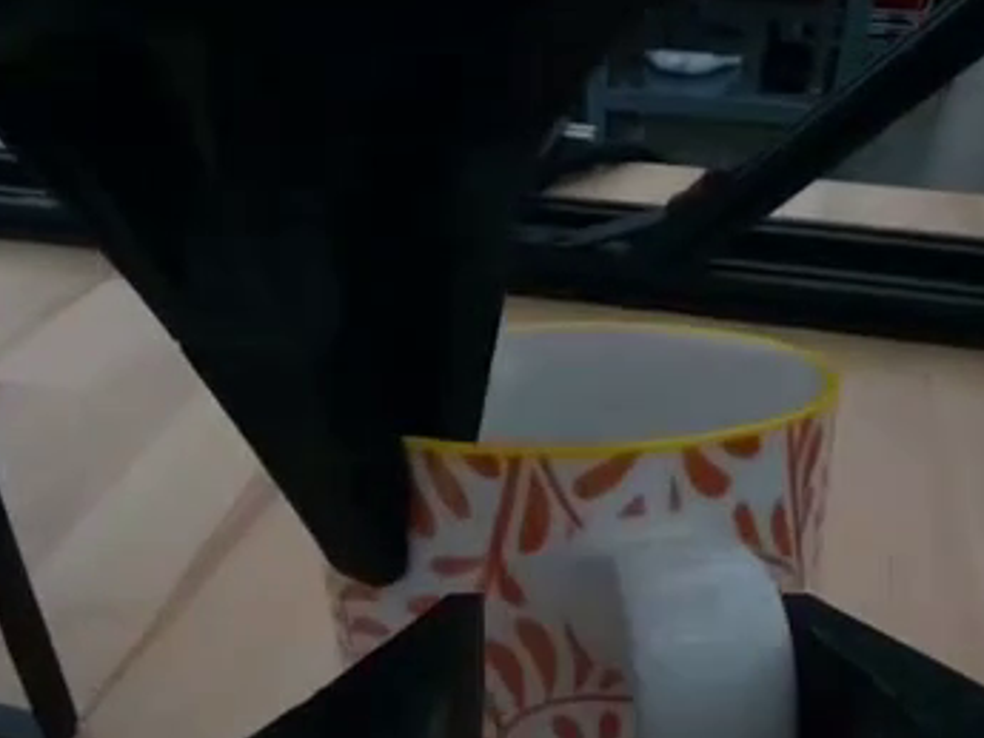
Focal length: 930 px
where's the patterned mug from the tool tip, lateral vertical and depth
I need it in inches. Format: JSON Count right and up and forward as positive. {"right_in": -0.1, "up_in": 0.6, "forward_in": 0.3}
